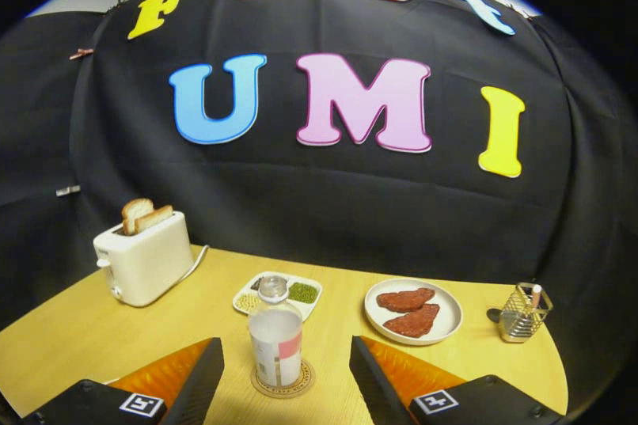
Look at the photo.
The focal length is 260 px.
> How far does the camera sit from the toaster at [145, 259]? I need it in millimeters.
476 millimeters or so.
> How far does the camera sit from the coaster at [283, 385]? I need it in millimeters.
294 millimeters or so.
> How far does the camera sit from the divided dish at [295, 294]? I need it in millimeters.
497 millimeters or so.
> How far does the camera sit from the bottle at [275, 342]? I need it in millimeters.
240 millimeters or so.
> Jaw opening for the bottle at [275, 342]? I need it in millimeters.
52 millimeters wide.
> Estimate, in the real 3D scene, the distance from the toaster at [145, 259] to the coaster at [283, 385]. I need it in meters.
Straight line: 0.384 meters.
